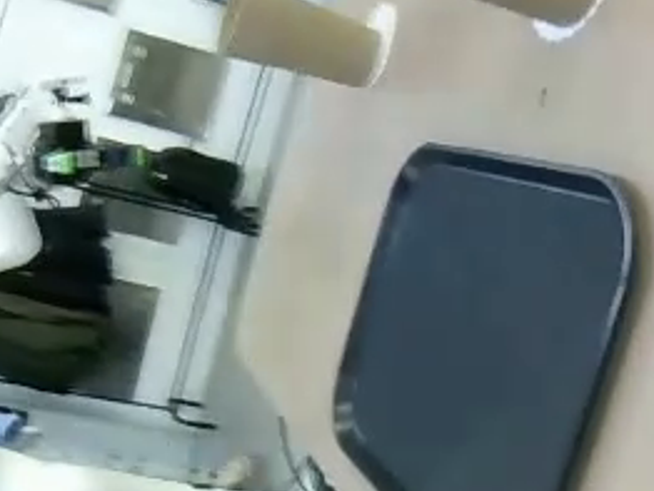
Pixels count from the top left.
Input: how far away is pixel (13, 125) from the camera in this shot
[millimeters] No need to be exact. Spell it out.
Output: One thousand one hundred forty-eight millimetres.
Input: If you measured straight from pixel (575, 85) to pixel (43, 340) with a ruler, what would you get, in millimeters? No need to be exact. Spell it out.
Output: Three thousand eight hundred sixteen millimetres.
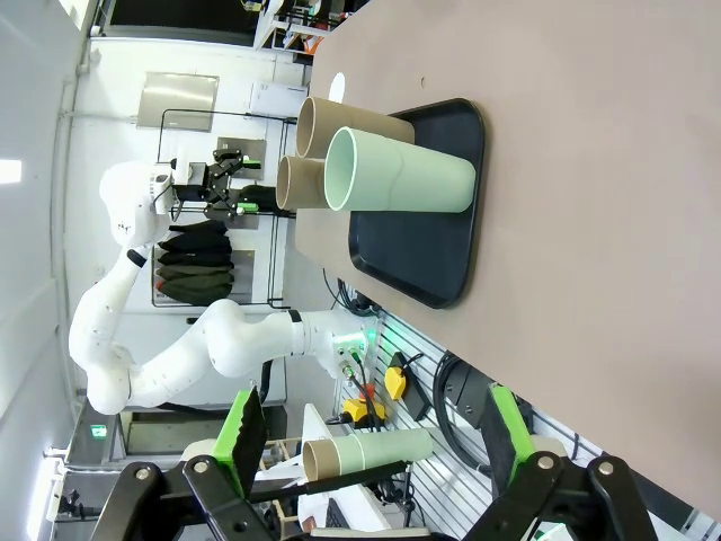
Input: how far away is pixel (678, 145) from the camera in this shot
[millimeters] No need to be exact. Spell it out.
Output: Two hundred thirty millimetres.
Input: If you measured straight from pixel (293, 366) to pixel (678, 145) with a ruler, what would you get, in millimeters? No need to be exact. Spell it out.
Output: Four thousand three hundred forty-seven millimetres.
